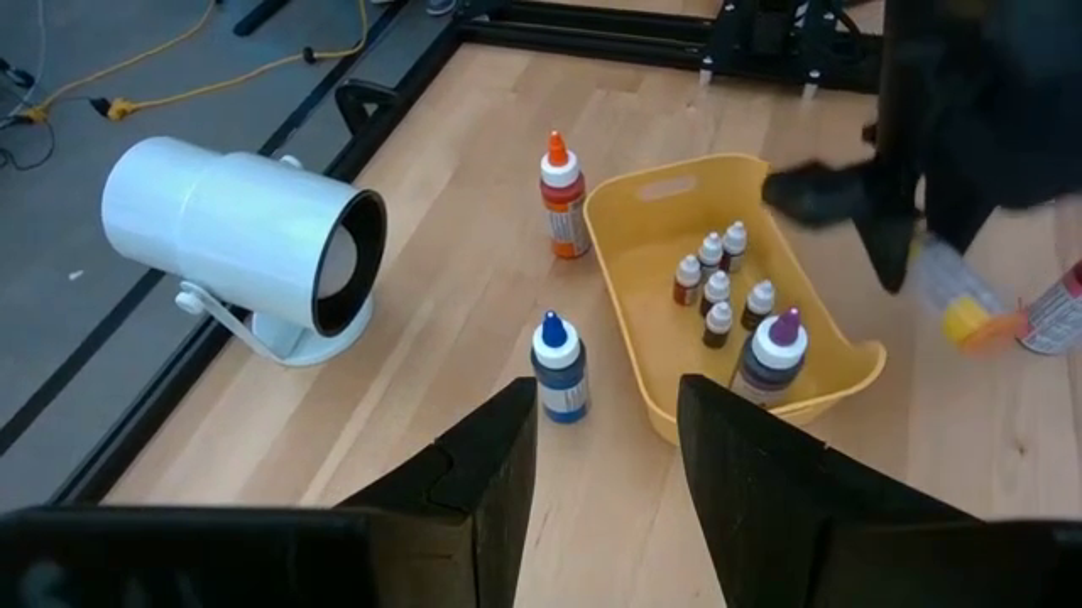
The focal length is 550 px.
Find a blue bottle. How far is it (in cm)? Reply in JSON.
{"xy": [558, 353], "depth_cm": 31.9}
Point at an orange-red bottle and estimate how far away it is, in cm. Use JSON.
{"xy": [562, 176], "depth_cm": 40.6}
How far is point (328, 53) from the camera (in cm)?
238.5
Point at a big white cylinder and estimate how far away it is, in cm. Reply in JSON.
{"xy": [224, 218], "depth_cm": 33.5}
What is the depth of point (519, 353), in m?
0.431
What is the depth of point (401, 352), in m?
0.443
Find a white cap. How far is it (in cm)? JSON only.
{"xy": [761, 298], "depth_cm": 38.8}
